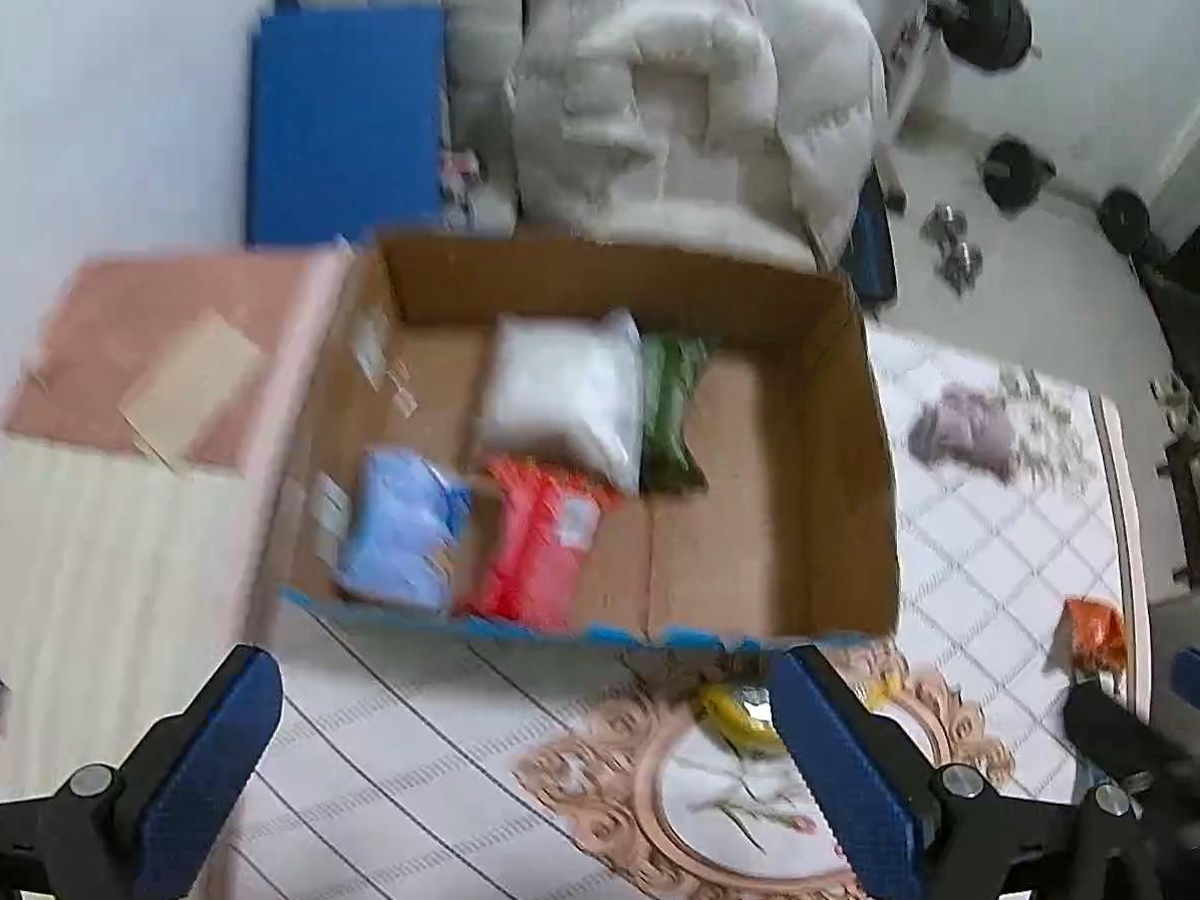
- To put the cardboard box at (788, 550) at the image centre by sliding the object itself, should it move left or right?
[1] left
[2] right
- 1
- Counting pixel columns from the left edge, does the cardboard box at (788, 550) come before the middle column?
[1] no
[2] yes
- 1
